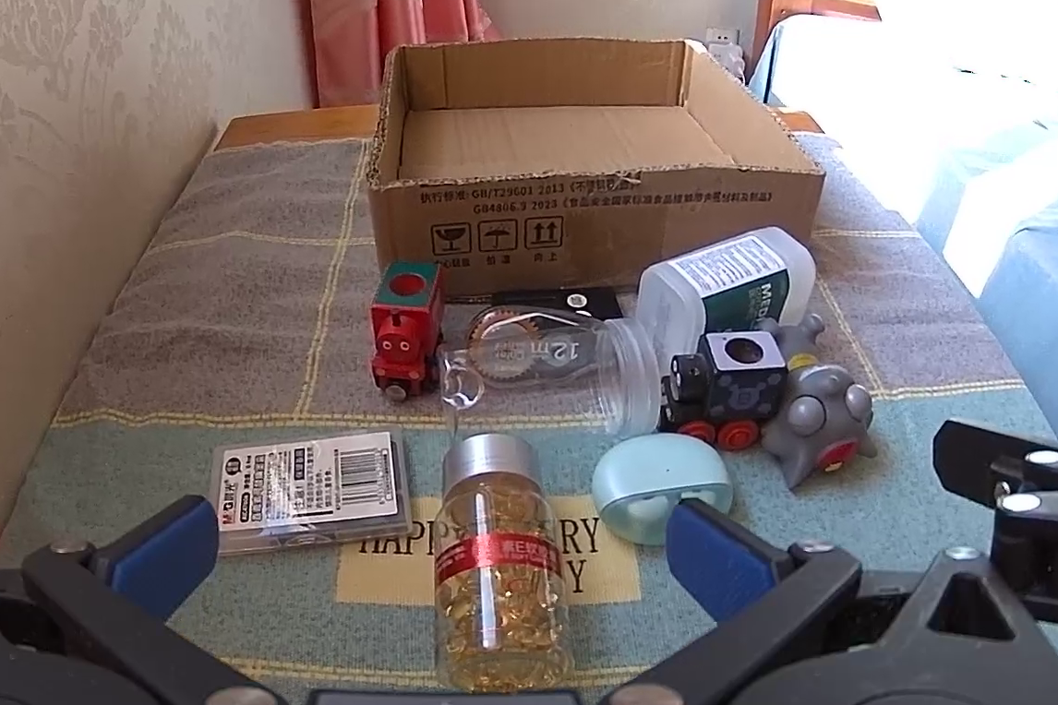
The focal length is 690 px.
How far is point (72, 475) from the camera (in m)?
0.31
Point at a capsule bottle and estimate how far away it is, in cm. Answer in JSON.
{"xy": [503, 570], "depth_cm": 22.2}
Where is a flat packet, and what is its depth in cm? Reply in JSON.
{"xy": [311, 483], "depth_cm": 29.2}
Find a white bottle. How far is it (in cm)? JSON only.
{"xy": [729, 284], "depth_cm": 29.4}
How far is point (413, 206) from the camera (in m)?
0.34
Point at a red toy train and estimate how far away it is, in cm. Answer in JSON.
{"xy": [403, 337], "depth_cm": 31.1}
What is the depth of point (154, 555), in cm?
10.9
